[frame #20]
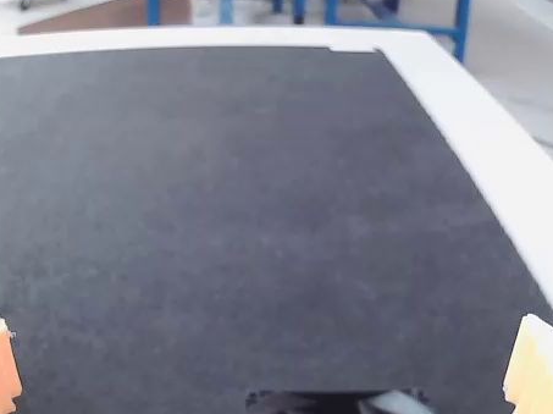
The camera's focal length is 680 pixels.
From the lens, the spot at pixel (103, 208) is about 21 inches away.
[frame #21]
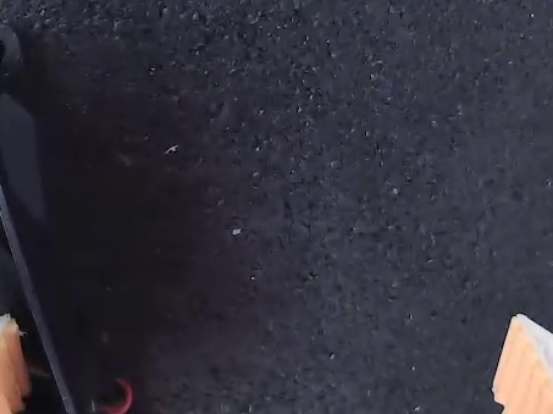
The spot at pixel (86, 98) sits 4 inches from the camera.
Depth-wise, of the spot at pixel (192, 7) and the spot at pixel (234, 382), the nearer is the spot at pixel (192, 7).
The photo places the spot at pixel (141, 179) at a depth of 5 inches.
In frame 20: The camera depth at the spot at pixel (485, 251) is 20 inches.
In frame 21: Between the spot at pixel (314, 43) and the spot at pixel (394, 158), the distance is 1 inch.
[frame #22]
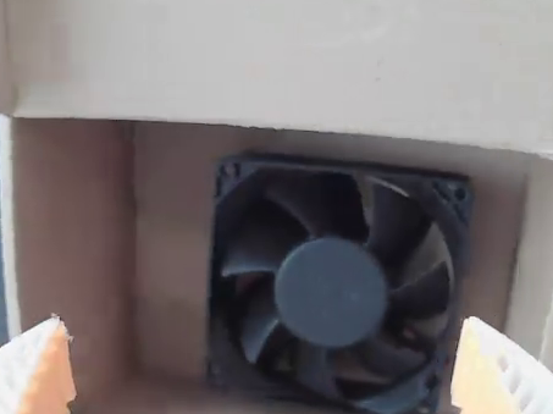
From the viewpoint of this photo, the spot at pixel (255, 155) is 10 inches away.
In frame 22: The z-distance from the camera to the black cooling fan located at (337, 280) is 9 inches.
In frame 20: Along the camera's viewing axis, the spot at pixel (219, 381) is 14 inches out.
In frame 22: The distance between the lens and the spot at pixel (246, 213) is 10 inches.
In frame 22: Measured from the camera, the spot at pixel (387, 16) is 6 inches away.
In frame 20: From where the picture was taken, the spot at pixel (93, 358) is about 15 inches away.
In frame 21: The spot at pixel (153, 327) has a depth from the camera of 5 inches.
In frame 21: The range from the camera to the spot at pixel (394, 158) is 5 inches.
